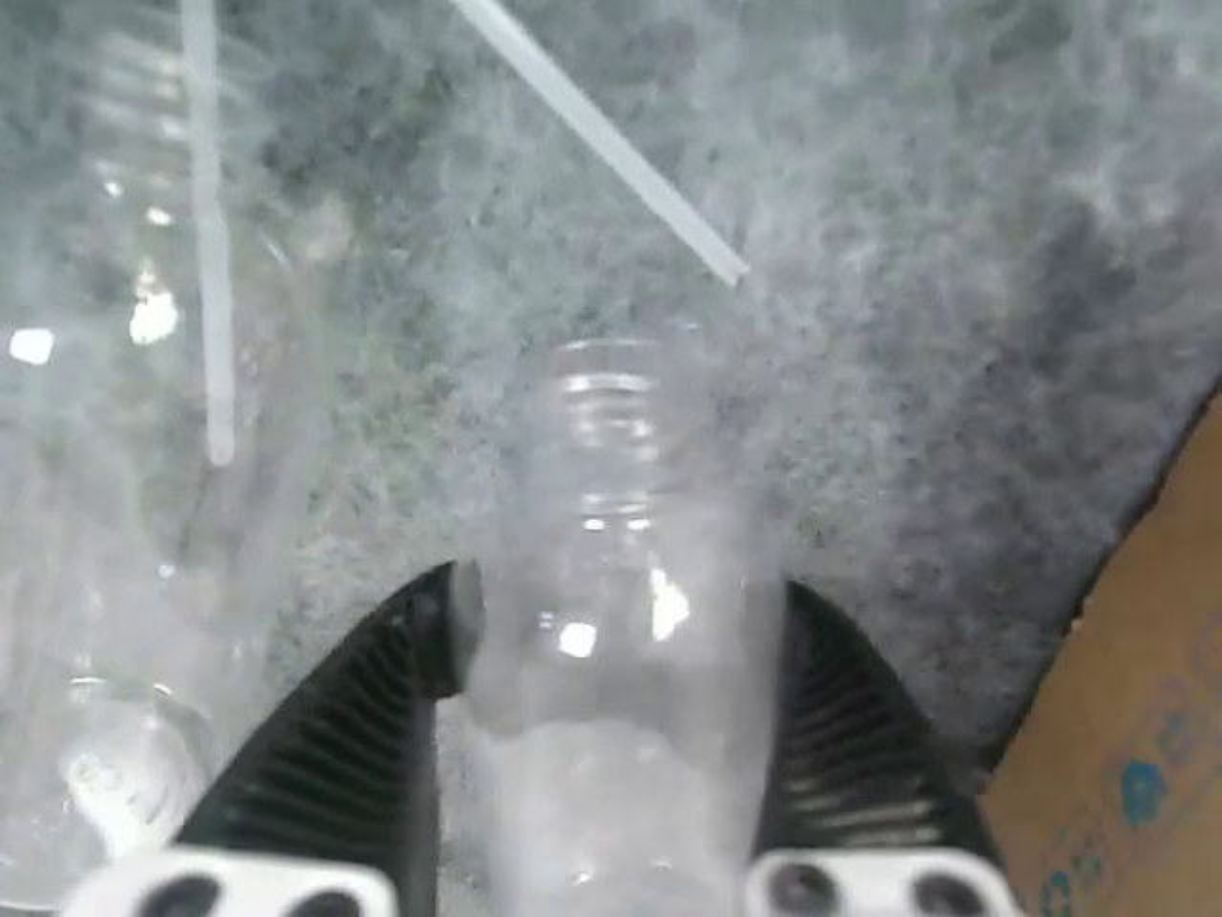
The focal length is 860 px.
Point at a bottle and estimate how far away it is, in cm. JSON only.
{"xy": [669, 602], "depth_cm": 11.4}
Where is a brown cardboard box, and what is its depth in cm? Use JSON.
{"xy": [1104, 793], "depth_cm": 11.6}
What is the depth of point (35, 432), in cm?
12.7
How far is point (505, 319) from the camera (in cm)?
11.5
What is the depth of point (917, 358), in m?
0.114
